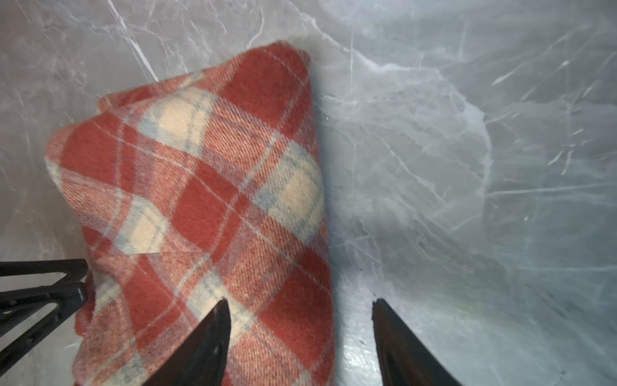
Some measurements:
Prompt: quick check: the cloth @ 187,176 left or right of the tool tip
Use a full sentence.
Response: Aligning the TCP with the cloth @ 187,176 requires a shift to the left.

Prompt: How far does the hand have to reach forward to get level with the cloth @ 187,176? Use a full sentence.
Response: The along-axis distance from the fingertips to the cloth @ 187,176 works out to 7 centimetres.

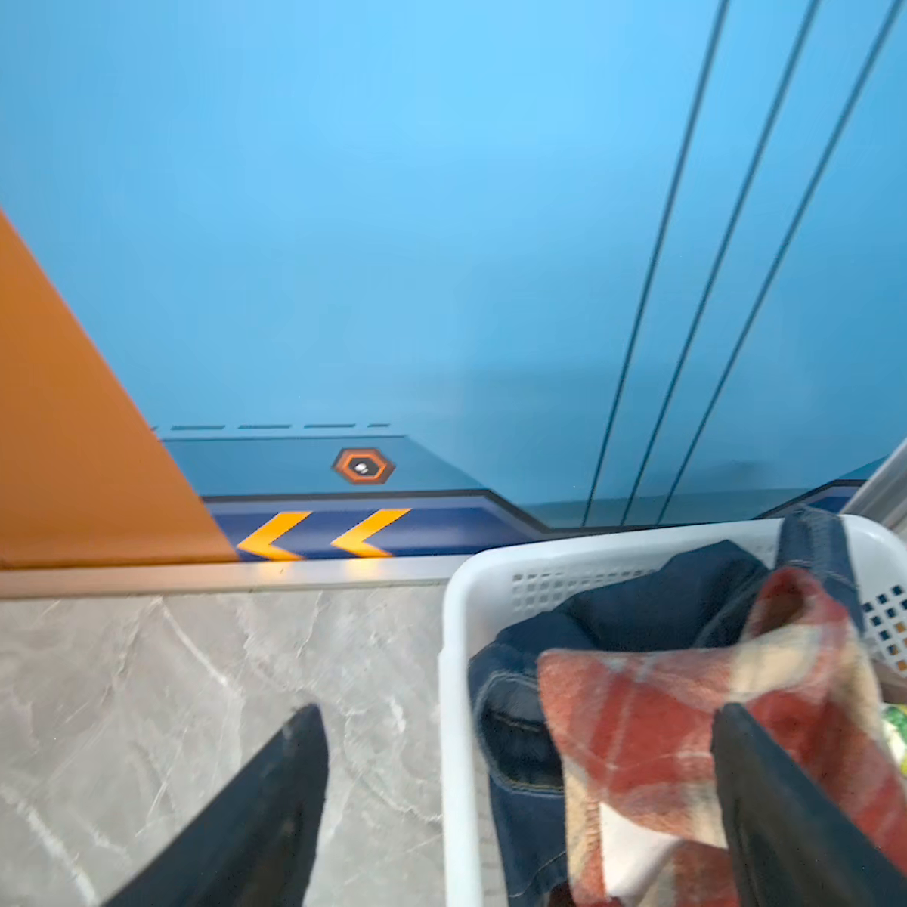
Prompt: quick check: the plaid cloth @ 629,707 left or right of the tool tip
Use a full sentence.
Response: Aligning the TCP with the plaid cloth @ 629,707 requires a shift to the right.

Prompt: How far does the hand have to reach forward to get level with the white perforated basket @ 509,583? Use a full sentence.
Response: The along-axis distance from the fingertips to the white perforated basket @ 509,583 works out to 22 centimetres.

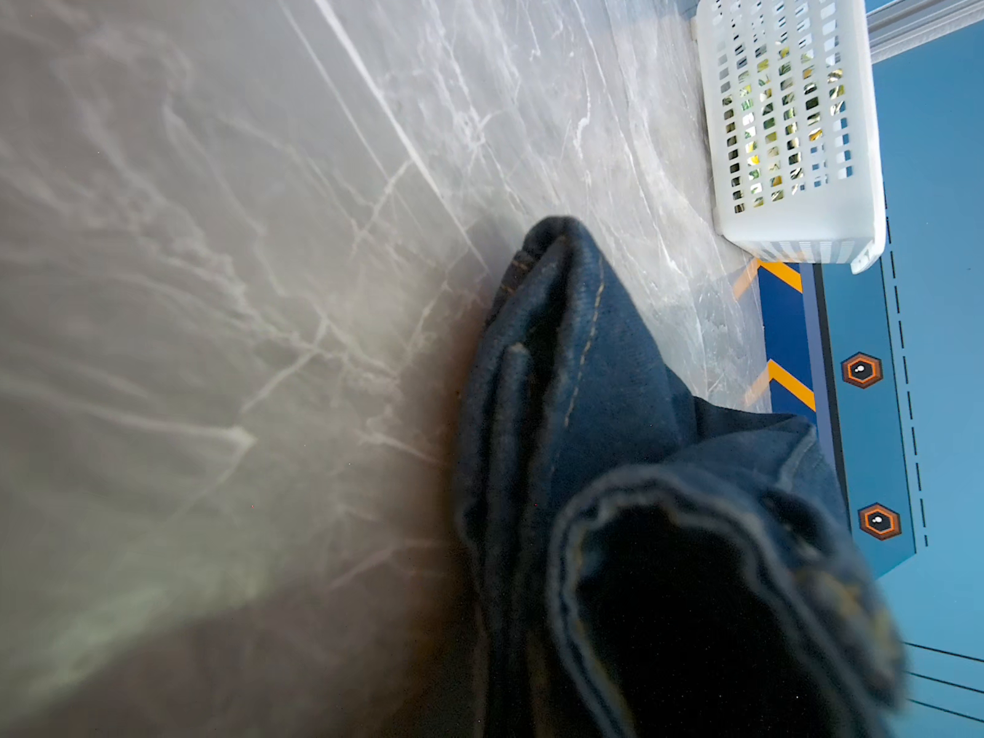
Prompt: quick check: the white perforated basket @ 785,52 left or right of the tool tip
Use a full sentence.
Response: Aligning the TCP with the white perforated basket @ 785,52 requires a shift to the right.

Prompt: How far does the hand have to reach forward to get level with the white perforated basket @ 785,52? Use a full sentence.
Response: The along-axis distance from the fingertips to the white perforated basket @ 785,52 works out to 31 centimetres.

